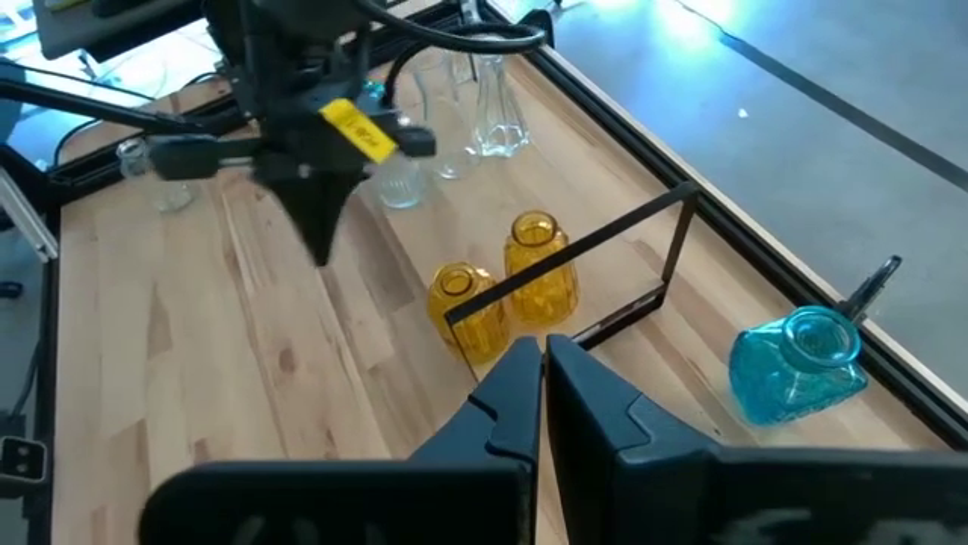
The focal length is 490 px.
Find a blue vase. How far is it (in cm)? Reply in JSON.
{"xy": [794, 370], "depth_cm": 33.8}
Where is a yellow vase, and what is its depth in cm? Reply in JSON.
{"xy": [481, 332], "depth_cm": 40.2}
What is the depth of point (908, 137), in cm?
165.3
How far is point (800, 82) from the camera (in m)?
1.872
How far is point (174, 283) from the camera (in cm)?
61.0
